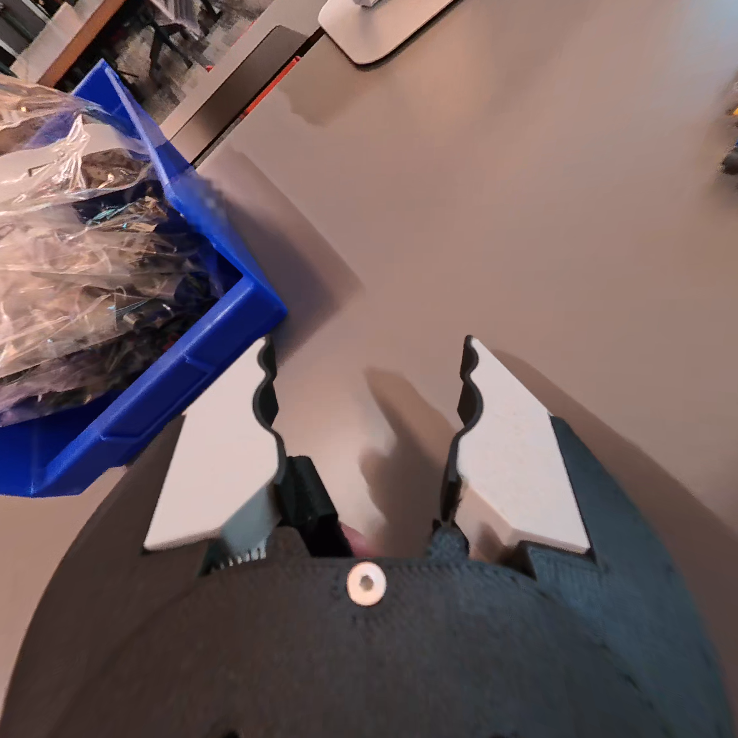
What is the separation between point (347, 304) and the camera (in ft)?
0.696

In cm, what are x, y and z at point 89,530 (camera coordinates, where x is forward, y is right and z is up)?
(6.0, -5.4, -3.1)

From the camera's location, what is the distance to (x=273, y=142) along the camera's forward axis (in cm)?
31.3

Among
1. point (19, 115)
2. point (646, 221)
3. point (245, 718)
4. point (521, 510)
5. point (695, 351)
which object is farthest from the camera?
point (19, 115)

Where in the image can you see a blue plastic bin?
(223,359)

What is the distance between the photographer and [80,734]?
0.036 meters

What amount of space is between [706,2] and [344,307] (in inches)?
10.52

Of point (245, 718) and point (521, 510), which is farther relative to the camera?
point (521, 510)

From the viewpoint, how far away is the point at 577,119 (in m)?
0.185

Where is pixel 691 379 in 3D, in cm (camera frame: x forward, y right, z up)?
(12.8, 13.3, -0.4)

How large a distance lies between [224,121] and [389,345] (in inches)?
15.07

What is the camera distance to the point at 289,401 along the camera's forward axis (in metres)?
0.206

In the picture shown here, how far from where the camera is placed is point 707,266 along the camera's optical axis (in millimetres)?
138

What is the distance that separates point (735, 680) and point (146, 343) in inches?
12.50

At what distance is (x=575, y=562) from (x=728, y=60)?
267mm

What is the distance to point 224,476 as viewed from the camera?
0.232ft

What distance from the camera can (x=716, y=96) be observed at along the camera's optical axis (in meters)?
0.158

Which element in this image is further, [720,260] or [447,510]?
[720,260]
